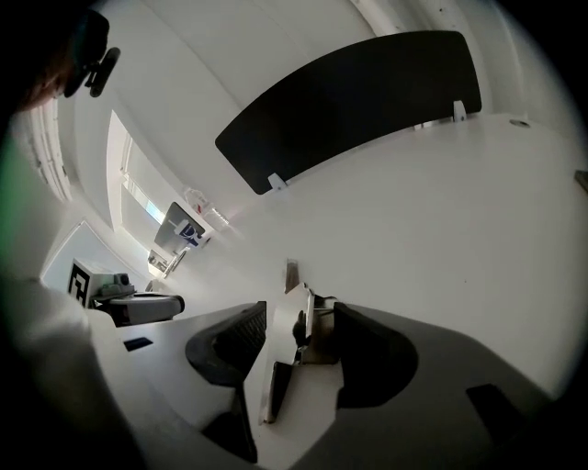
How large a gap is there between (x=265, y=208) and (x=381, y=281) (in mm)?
375

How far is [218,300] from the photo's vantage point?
10.16 inches

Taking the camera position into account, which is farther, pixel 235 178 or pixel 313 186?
pixel 235 178

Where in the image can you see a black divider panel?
[349, 100]

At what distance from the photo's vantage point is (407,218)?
0.148m

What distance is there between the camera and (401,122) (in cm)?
25.0

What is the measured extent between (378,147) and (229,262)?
497mm

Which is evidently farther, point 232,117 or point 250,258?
point 232,117

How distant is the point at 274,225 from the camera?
1.069ft

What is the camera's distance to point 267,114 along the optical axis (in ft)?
0.981

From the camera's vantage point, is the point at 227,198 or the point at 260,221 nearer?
the point at 260,221

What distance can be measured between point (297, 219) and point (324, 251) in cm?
11.4

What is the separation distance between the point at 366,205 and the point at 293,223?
144 millimetres

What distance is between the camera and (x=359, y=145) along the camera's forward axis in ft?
1.069

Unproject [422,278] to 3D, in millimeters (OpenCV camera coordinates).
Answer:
(119, 44, 101)

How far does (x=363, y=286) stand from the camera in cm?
13.2

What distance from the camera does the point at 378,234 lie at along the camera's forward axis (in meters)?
0.161

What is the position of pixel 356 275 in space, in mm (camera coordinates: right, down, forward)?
(67, 49, 145)
